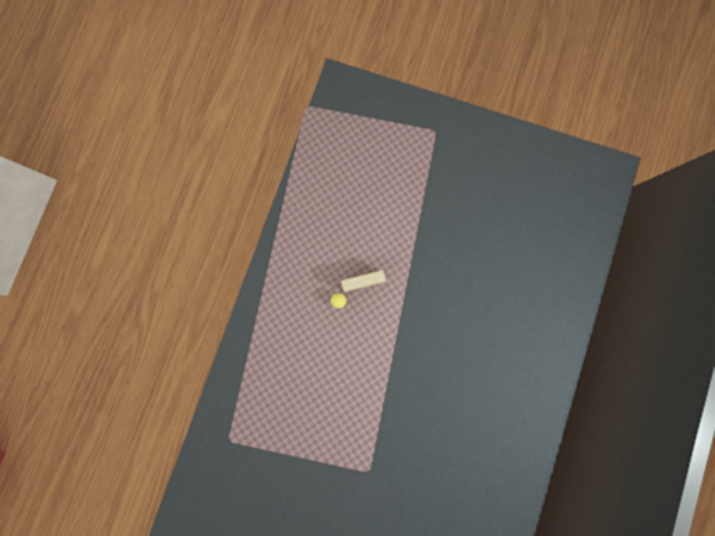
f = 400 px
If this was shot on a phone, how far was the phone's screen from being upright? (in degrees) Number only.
84
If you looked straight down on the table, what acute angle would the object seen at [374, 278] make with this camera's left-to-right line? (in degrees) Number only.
14
